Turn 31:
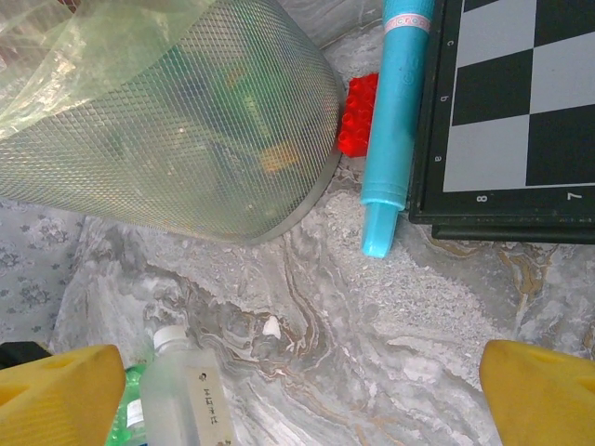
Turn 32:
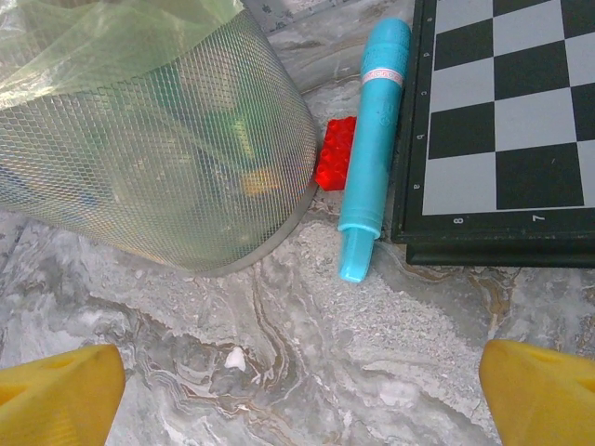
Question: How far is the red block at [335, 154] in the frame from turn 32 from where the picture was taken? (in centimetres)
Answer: 31.1 centimetres

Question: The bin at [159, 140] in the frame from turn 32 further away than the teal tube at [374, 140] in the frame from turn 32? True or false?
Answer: false

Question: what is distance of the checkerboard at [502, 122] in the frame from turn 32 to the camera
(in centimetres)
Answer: 22.4 centimetres

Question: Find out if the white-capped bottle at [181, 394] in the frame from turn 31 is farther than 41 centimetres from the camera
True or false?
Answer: false

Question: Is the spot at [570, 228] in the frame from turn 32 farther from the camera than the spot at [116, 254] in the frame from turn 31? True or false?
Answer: false

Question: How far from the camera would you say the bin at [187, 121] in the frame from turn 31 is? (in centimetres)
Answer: 20.9 centimetres

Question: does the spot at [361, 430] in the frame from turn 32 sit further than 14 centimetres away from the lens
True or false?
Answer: true

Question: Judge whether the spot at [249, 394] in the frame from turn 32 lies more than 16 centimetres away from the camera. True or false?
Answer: true

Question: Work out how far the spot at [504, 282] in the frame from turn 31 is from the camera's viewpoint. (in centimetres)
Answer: 21.1 centimetres

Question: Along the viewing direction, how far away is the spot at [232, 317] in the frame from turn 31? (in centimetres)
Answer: 35.2 centimetres

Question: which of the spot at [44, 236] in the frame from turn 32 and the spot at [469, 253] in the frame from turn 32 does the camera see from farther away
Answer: the spot at [44, 236] in the frame from turn 32

